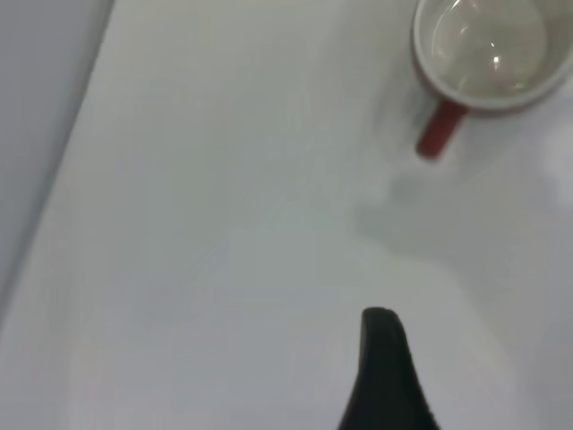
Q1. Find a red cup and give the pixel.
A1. (483,45)

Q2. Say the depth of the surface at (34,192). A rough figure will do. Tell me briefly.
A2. The camera is 19 inches from the surface at (34,192).

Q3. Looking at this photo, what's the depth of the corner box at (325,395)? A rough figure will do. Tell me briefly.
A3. I don't see the corner box anywhere in the frame.

